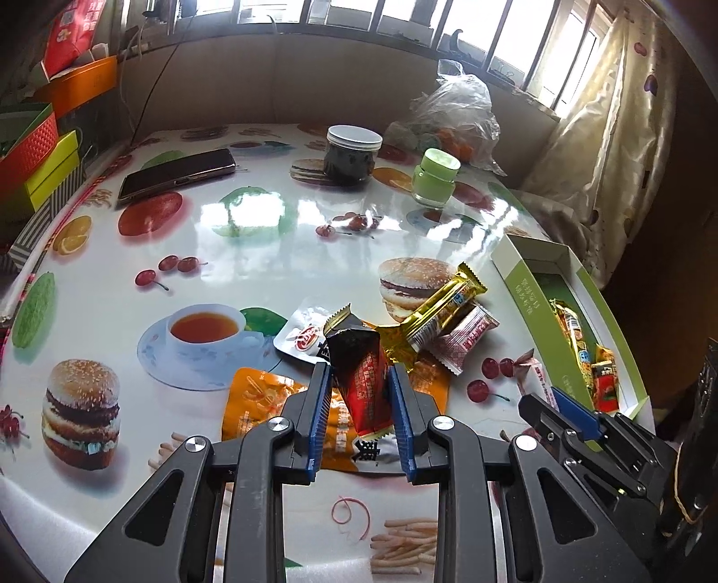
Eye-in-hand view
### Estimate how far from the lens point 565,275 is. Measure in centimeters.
30.9 cm.

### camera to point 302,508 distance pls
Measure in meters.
0.120 m.

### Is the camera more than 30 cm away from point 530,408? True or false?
False.

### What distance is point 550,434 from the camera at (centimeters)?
11.7 cm.

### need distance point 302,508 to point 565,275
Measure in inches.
16.0 in.

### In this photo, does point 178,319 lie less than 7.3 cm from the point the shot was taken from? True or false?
False.

